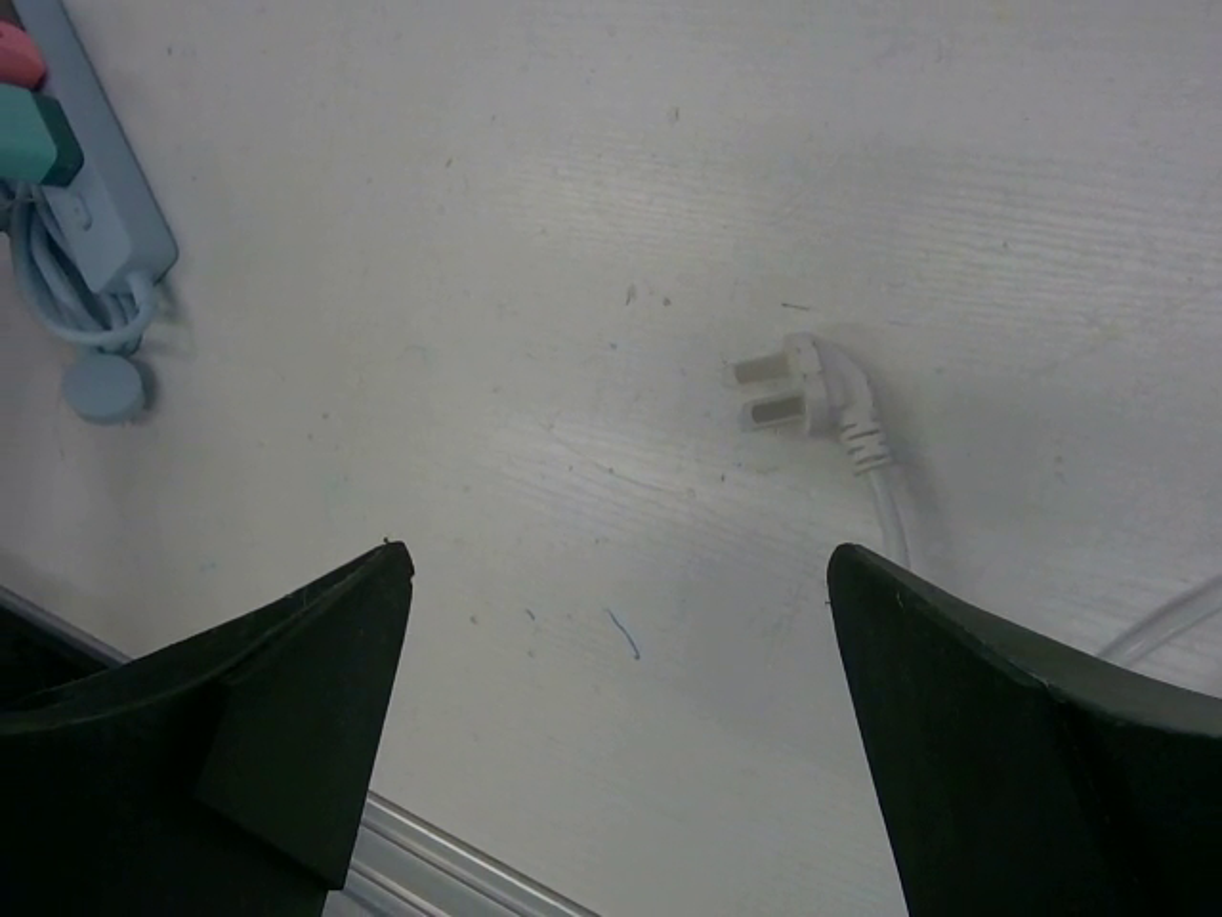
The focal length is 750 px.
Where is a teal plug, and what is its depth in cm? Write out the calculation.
Pixel: (41, 151)
Endpoints: (42, 96), (42, 184)
Apparent size = 184 - 96 = 88 px
True size ~ 4.3 cm
Depth = focal length * true size / apparent size = 750 * 4.3 / 88 = 36.6 cm
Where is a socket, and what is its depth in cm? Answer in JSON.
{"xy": [117, 234], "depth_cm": 37.1}
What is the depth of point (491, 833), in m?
0.352
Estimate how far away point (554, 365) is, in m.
0.301
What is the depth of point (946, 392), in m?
0.240
